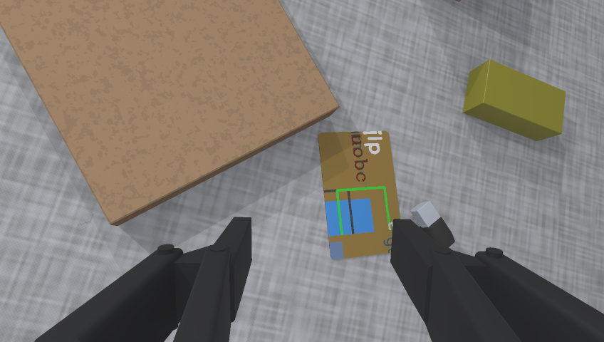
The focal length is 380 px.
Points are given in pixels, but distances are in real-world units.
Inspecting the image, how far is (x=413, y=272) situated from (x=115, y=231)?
0.17 meters

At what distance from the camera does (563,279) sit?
0.962 feet

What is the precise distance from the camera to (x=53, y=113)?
0.664 feet

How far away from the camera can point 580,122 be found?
1.070ft

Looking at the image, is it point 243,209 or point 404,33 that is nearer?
point 243,209

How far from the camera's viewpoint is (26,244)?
207mm

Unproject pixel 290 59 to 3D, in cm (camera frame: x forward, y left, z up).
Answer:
(24.3, 0.8, 7.1)

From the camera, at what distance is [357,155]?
0.27 m

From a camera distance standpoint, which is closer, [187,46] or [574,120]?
[187,46]

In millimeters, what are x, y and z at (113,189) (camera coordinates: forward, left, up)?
(204, 101, -10)

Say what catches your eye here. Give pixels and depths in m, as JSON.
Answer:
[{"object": "box", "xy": [165, 88], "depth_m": 0.220}, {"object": "card", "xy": [358, 192], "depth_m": 0.262}, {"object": "plug", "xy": [433, 224], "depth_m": 0.256}, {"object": "block", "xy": [514, 101], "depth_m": 0.282}]

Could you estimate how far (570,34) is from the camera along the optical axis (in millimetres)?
341

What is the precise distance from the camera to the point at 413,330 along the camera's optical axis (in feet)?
0.84

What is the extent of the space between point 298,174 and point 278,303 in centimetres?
8.3

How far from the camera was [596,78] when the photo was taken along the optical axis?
13.39 inches

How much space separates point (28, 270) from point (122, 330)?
163mm

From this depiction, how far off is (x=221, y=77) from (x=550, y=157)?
268 millimetres

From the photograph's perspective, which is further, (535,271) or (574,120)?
(574,120)
